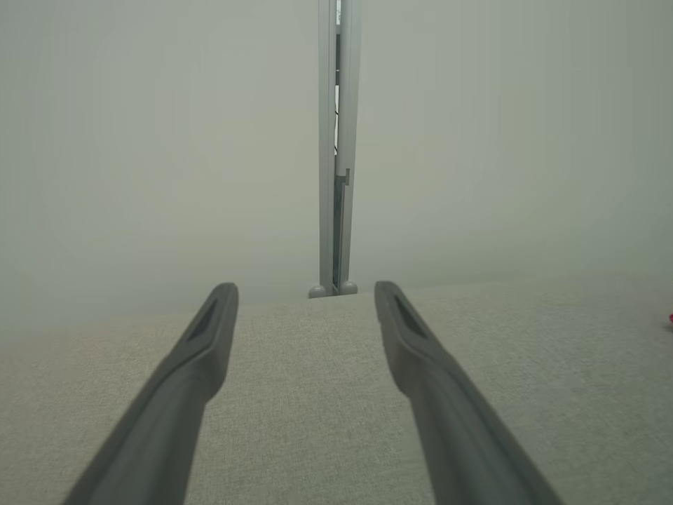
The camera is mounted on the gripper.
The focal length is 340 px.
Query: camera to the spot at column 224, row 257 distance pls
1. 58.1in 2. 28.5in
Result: 2
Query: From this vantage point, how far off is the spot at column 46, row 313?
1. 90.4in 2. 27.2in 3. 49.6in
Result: 2
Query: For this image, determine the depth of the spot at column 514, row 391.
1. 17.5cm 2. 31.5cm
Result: 2
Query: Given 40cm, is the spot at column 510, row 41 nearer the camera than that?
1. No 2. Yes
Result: 1
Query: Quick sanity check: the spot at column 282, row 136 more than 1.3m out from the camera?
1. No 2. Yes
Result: 1
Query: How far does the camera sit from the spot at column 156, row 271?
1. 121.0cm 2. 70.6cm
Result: 2
